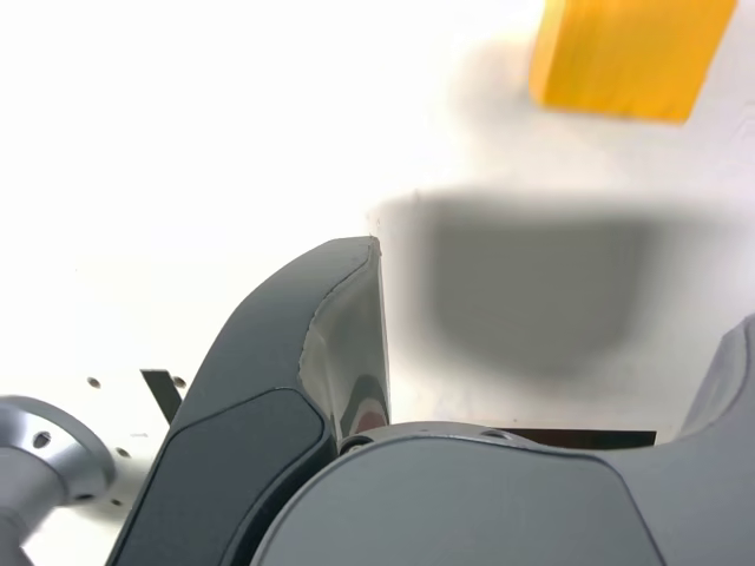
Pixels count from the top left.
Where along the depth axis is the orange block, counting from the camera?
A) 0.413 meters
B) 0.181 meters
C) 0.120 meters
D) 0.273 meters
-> C)
